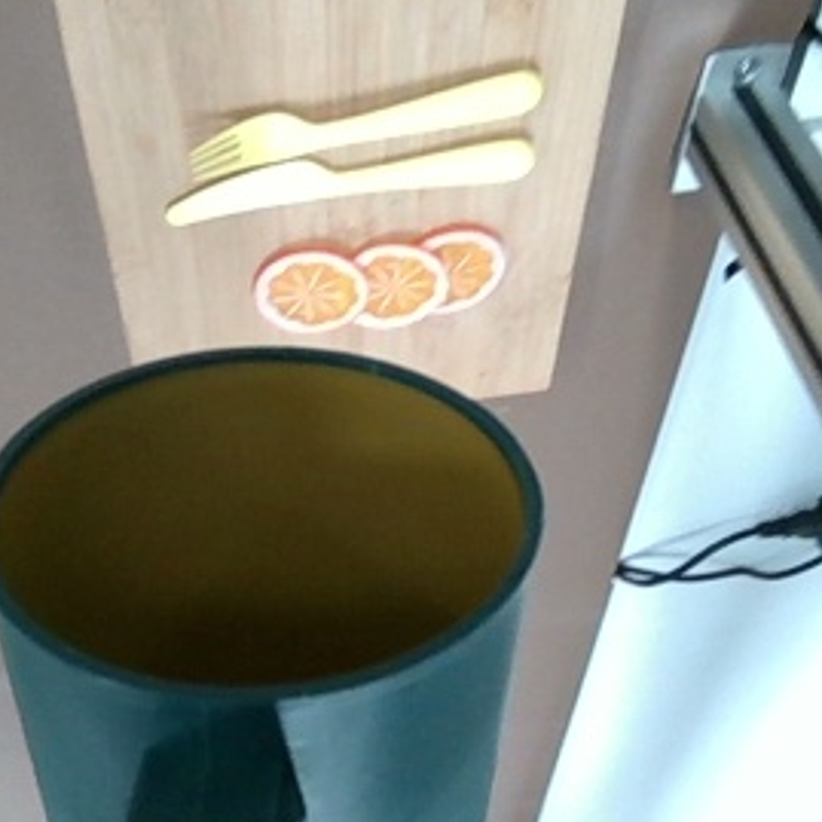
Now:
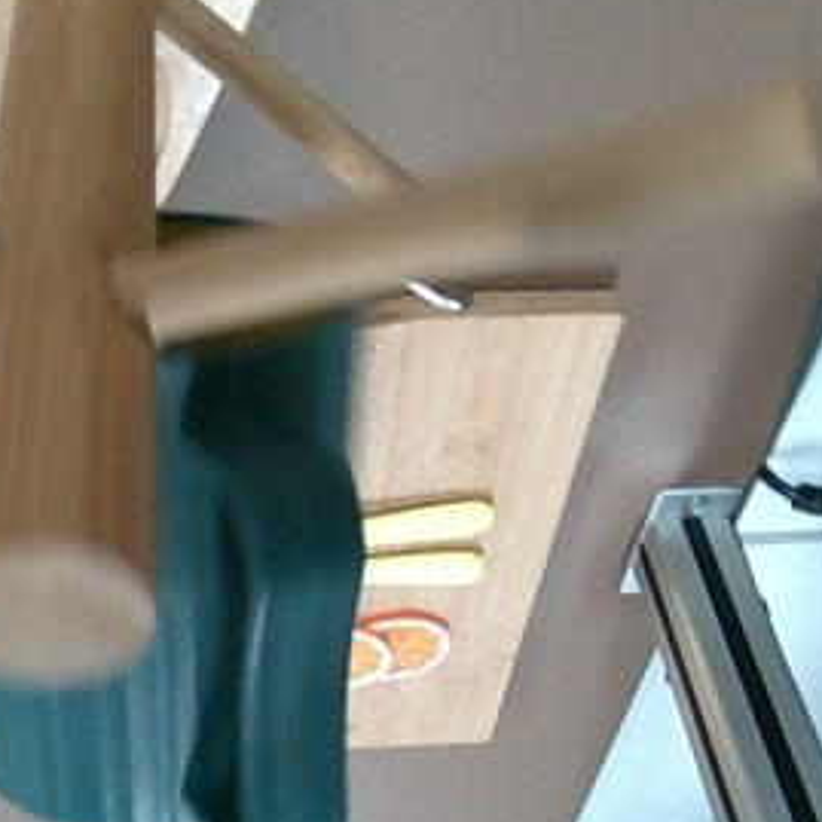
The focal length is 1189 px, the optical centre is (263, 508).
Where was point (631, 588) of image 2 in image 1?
[684, 183]
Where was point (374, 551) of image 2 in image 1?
[423, 145]
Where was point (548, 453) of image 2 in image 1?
[593, 6]
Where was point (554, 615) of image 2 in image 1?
[606, 231]
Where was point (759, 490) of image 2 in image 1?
[811, 52]
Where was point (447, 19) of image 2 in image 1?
out of view
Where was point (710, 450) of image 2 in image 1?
out of view
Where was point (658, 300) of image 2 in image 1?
out of view
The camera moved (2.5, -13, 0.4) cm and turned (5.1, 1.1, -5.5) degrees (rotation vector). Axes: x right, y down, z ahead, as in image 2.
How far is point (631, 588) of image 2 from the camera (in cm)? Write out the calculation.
Match in image 1: (684, 183)
Lens distortion: small
Corrected for the turn = (684, 183) rotated by (-5.1, -1.1, 5.5) degrees = (674, 335)
Shift in y = 335 − 588 = -253 px
Pixels from centre = 335 − 508 = -173 px
Depth = (focal length × move down − pixels from centre × move ahead) / shift = (1189 × (-13) − (-173) × 0.4) / (-253) = (-15457 − (-69.2)) / (-253) = -15387.8 / (-253) = 60.8 cm
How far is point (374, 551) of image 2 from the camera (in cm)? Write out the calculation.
Match in image 1: (423, 145)
Lens distortion: small
Corrected for the turn = (423, 145) rotated by (-5.1, -1.1, 5.5) degrees = (425, 274)
Shift in y = 274 − 551 = -277 px
Pixels from centre = 274 − 508 = -234 px
Depth = (focal length × move down − pixels from centre × move ahead) / shift = (1189 × (-13) − (-234) × 0.4) / (-277) = (-15457 − (-93.6)) / (-277) = -15363.4 / (-277) = 55.5 cm
